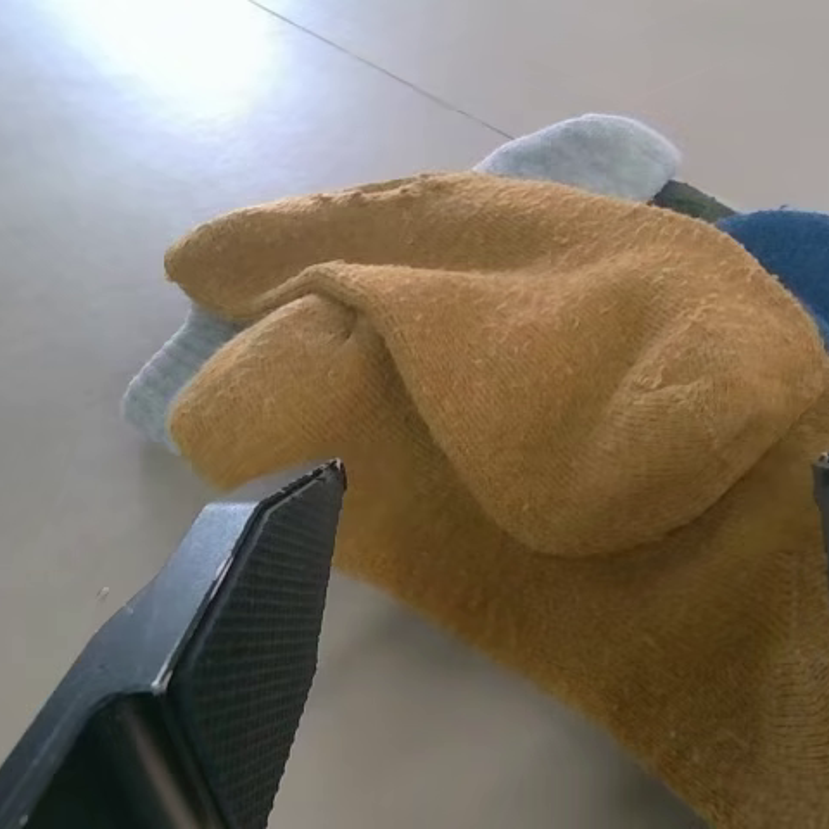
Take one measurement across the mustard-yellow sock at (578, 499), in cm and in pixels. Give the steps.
Physical size ≈ 9.0 cm
Opposite edges: (478, 646), (749, 252)
Apparent size = sqrt((749 - 478)^2 + (646 - 252)^2) = 478 px
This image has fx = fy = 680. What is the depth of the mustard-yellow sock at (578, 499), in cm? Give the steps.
Depth = focal length * physical size / apparent size = 680 * 9.0 / 478 = 12.8 cm
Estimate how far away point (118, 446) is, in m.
0.18
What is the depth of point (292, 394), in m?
0.13
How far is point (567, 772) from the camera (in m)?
0.11
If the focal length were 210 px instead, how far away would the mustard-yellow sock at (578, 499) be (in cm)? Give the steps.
Depth = focal length * physical size / apparent size = 210 * 9.0 / 478 = 4.0 cm
